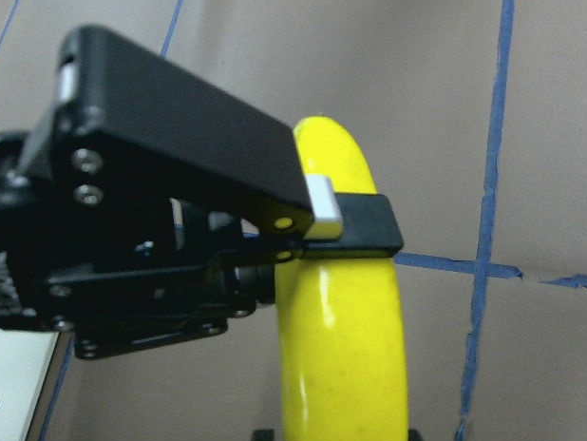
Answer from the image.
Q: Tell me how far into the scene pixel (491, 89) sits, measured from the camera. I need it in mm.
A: 365mm
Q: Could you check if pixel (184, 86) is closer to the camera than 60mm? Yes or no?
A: no
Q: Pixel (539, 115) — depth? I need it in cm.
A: 34.3cm
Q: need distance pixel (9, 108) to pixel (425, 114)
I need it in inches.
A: 24.9in
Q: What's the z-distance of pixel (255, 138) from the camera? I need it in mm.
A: 117mm
